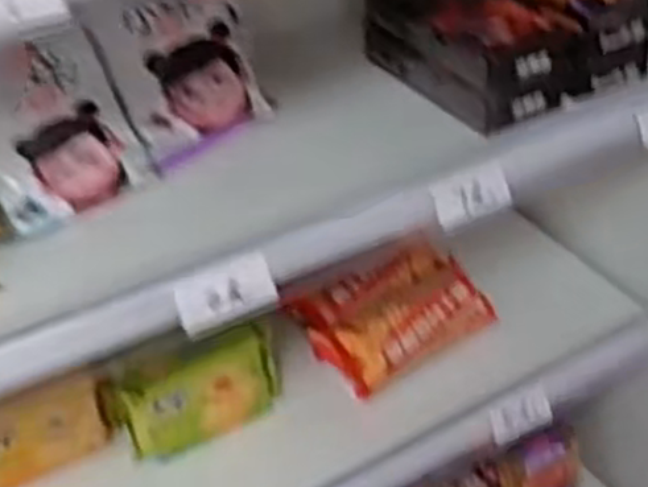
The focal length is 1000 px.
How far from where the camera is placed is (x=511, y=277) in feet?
3.626

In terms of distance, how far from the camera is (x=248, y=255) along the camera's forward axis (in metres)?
0.730

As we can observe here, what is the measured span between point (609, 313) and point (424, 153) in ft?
1.221

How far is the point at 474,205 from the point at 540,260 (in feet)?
1.065

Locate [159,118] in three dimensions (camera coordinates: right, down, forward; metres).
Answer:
(-0.130, -0.100, 0.815)

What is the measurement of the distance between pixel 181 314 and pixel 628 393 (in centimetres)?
59.1

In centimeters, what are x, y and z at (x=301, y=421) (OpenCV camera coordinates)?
(-2.2, 18.6, 106.8)

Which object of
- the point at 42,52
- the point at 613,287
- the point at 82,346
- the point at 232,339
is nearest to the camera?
the point at 82,346

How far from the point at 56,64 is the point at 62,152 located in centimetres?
6.8

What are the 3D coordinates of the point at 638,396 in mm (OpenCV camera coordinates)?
(351, 172, 1090)

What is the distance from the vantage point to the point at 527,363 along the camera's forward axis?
44.36 inches

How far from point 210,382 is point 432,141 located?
306mm

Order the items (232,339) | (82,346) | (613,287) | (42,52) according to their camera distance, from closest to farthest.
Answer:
(82,346) < (42,52) < (232,339) < (613,287)

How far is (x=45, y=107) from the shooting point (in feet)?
2.515

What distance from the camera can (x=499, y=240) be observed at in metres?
1.095

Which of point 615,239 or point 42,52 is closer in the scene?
point 42,52

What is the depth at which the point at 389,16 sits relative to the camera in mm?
880

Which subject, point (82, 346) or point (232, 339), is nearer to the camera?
point (82, 346)

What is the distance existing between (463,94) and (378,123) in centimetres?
7.7

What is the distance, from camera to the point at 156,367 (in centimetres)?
93.9

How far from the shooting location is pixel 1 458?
93.2 cm

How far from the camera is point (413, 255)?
1055 millimetres

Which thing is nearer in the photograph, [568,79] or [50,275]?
[50,275]
